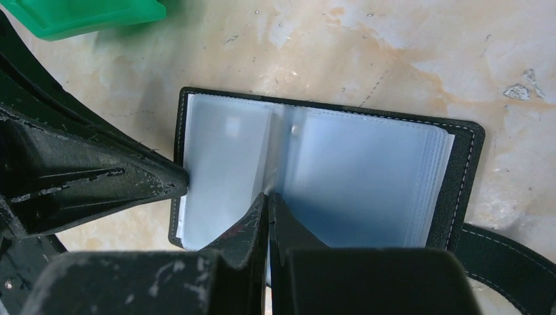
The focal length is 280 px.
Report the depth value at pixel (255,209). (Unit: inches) 4.6 inches
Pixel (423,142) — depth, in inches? 4.6 inches
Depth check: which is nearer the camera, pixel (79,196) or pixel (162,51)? Pixel (79,196)
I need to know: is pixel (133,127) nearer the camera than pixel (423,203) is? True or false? False
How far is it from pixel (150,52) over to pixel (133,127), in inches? 2.1 inches
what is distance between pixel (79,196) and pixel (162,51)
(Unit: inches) 4.1 inches
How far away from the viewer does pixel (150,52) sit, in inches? 7.6 inches
